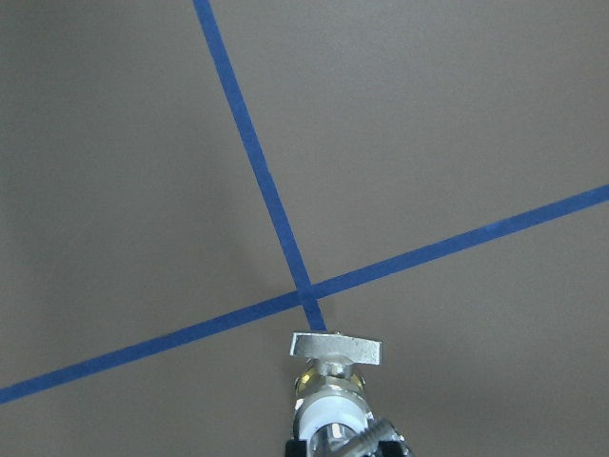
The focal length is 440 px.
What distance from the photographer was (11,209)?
29.3 cm

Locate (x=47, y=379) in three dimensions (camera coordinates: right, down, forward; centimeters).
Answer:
(-17.4, 10.3, 29.6)

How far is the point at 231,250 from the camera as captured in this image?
0.289 metres

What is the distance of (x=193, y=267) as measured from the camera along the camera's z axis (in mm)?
290

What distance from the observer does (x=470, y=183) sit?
0.283m

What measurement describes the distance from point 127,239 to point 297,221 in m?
0.113

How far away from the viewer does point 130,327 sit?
0.293 meters

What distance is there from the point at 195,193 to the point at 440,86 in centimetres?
17.3

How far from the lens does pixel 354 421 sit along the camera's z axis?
7.62 inches

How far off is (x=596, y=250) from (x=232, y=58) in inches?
10.47

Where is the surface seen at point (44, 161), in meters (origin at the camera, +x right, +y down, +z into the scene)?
(-0.173, -0.043, 0.291)

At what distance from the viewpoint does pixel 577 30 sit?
0.914 ft

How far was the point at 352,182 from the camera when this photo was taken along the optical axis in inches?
11.24

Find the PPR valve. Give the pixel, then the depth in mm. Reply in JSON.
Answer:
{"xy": [335, 386], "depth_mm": 214}

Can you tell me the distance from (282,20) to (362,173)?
112 mm
